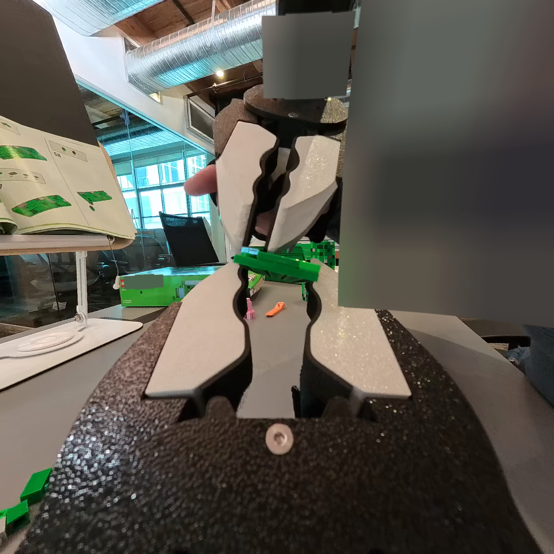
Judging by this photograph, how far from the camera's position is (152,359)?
0.231 ft

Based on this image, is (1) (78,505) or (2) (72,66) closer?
(1) (78,505)

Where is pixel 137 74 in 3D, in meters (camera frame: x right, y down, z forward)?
(-1.598, -2.325, 2.662)

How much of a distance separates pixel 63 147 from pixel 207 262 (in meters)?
1.223

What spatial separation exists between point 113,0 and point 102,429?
325.1 centimetres

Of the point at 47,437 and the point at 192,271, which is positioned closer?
the point at 47,437

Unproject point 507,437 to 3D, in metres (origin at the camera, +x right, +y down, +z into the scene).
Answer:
(0.176, 0.123, 0.177)

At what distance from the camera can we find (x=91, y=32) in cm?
219.2

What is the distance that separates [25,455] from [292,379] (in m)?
0.224

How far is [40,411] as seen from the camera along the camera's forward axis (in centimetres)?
22.1

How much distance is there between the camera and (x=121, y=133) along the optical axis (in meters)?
4.145

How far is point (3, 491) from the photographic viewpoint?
0.488 ft

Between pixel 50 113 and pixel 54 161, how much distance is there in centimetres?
9.9

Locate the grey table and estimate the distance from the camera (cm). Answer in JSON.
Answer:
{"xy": [278, 338], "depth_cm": 36.5}

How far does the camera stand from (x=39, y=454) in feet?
0.574

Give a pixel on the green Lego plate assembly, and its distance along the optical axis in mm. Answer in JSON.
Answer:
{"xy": [277, 265], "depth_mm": 100}

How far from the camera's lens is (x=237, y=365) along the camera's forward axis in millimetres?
69

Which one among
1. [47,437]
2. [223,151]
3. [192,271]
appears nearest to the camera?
[223,151]

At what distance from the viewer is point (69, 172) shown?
1.255ft
